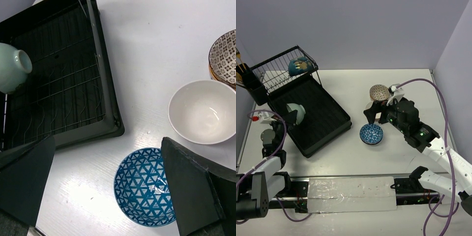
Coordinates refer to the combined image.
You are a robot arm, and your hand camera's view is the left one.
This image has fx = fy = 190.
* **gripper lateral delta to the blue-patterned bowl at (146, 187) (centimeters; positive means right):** +6.4
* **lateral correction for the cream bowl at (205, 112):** right
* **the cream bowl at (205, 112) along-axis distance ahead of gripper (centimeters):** 16.0
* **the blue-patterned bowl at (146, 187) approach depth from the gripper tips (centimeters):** 4.3
